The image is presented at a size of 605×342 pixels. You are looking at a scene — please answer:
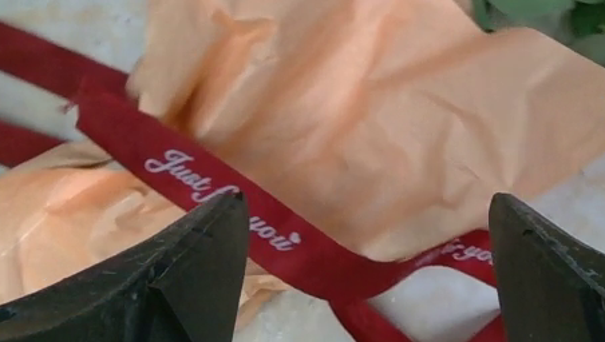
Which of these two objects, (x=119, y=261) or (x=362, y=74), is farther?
(x=362, y=74)

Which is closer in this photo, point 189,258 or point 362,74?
point 189,258

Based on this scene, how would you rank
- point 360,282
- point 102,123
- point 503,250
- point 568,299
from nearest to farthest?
point 568,299
point 503,250
point 360,282
point 102,123

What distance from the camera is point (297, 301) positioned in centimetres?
30.0

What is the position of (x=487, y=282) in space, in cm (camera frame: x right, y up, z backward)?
(9.3, -5.6, -28.4)

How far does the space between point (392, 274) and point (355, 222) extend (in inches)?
1.01

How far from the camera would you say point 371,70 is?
24.5 centimetres

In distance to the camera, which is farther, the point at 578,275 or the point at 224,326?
the point at 224,326

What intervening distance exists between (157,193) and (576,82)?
0.168 metres

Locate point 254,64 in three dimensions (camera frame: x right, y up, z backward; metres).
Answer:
(-0.019, 0.044, -0.238)

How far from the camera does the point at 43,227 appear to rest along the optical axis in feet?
0.932

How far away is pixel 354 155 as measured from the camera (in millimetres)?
245

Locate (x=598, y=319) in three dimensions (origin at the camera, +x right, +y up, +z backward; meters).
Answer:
(0.039, -0.020, -0.074)

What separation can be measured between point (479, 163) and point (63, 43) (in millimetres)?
236

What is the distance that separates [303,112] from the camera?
0.862 feet

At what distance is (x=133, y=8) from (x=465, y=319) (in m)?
0.239

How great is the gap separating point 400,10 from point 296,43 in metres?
0.048

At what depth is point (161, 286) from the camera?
9.5cm

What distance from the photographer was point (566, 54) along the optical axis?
18.0 centimetres

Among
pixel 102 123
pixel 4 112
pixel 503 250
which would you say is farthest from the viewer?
pixel 4 112

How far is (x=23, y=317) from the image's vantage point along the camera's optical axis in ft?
0.254

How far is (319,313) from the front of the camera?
0.979 ft
